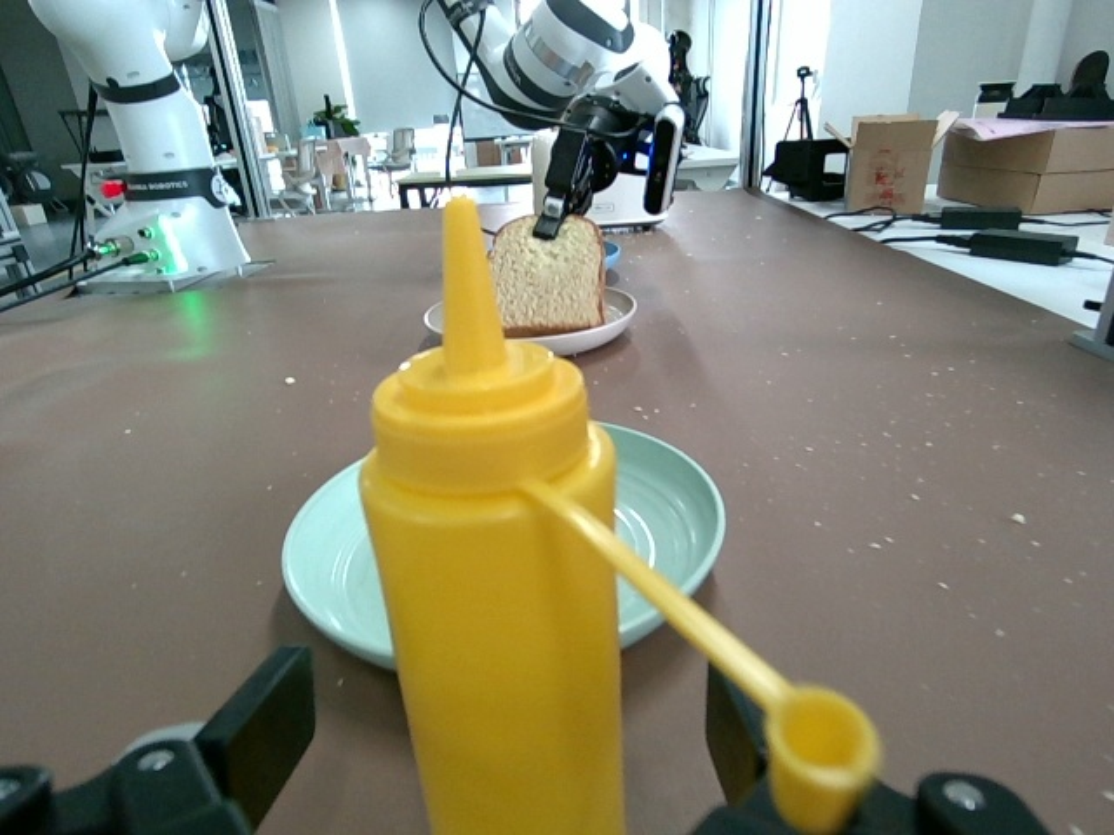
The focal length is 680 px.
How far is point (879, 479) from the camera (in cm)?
37.0
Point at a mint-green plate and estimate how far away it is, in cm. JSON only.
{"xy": [667, 500], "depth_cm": 34.0}
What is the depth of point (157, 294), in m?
0.892
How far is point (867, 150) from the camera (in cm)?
120.7
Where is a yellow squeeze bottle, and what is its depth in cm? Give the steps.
Position in the image: (500, 599)
Edge pixels: (368, 520), (612, 514)
Size in the image = √((612 - 368)² + (520 - 514)²) = 244 px
Real size ≈ 4.1 cm
Distance from the camera = focal length · real size / size in the image = 680 · 4.1 / 244 = 11.4 cm
